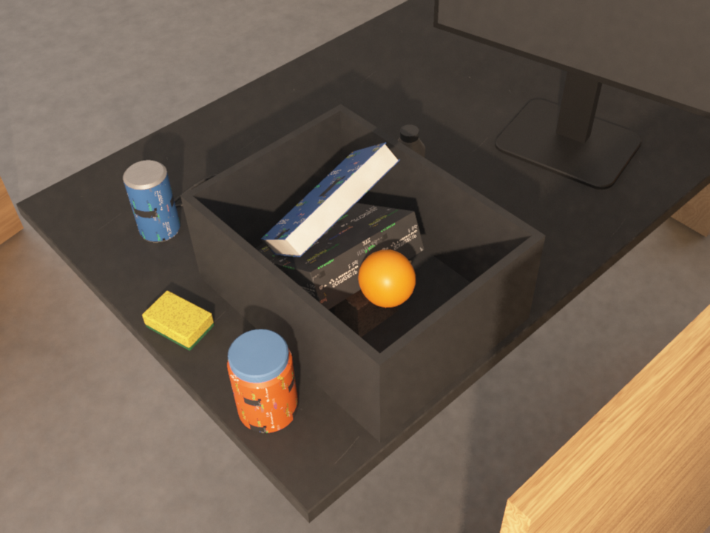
Pixel <608, 161>: less than 60 centimeters from camera?
nope
How far is the sponge seen at <178, 320> from pixel <319, 291> in cm? Roughly is fine.
23 centimeters
What's the camera's distance to the sponge seen at <178, 320> in cm? Roughly is fine.
119 centimeters
What's the as-the-crow-flies distance from the jar seen at <262, 380> to the book seen at <329, 200> in cm? Roughly is fine.
24 centimeters
